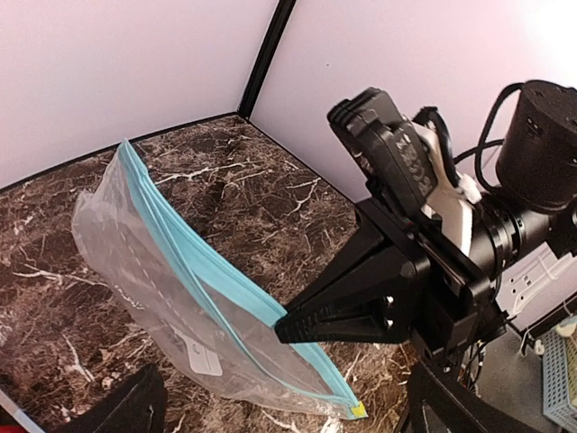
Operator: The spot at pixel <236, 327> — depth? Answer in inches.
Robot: Close to 6.5 inches.
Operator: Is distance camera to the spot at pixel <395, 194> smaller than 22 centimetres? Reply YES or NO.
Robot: YES
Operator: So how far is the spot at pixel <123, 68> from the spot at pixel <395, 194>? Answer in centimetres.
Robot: About 55.9 centimetres, straight-line.
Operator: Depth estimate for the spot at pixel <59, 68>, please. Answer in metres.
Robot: 0.370 metres or so.
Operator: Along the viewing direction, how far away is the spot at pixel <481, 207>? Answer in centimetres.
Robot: Roughly 16.4 centimetres.
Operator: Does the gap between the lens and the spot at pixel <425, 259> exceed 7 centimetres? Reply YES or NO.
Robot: YES
